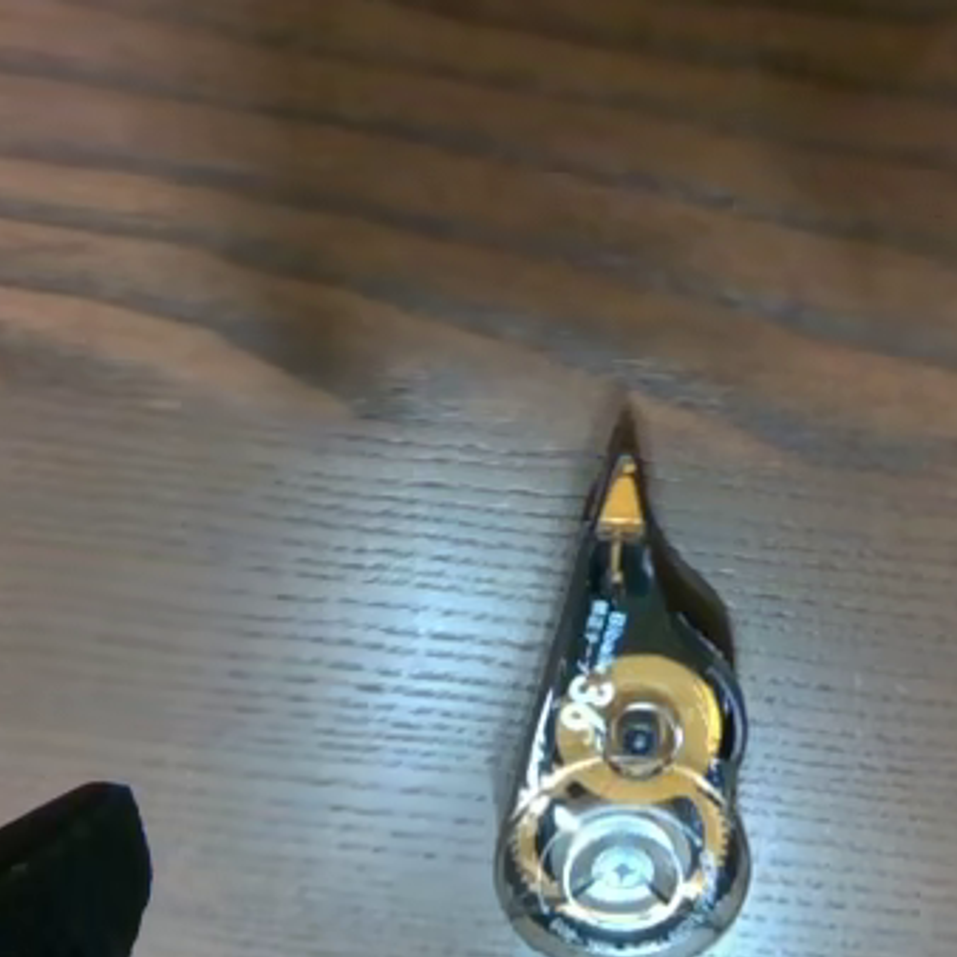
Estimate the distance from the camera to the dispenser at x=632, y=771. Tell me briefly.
The camera is 16.0 cm from the dispenser at x=632, y=771.
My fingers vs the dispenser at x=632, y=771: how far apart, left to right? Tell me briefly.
Should be 1.3 cm to the right.
